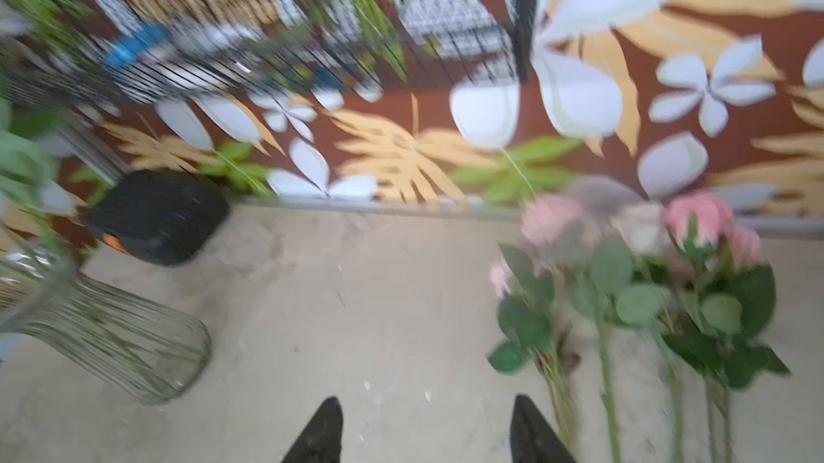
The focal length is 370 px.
Should you shift left or right to be lined up with the pink rose at (552, 212)? Answer: right
Identify whether the stem at (603, 324) is left or right of the gripper in the image. Answer: right
I'd like the distance from the camera to the pink rose at (552, 212). In cm, please. Round it. Answer: 37
Determine the axial distance between the fingertips and the stem at (603, 324). In cm, please. Round it. Answer: 24
